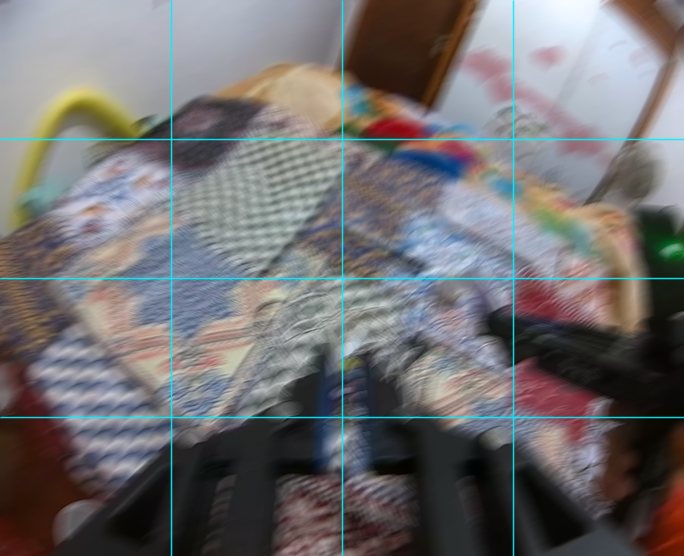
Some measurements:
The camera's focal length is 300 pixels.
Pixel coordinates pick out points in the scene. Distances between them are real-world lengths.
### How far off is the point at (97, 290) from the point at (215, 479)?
26.5 cm.

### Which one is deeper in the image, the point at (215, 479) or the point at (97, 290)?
The point at (97, 290).

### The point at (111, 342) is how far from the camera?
20.6 cm.

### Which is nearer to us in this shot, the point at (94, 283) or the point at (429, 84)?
The point at (94, 283).

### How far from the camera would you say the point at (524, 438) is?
25.5 cm.

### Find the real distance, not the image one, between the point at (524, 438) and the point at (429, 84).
265.7 cm.

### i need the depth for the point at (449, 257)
42.3 cm.

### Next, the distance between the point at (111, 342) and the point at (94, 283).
6.7 cm.

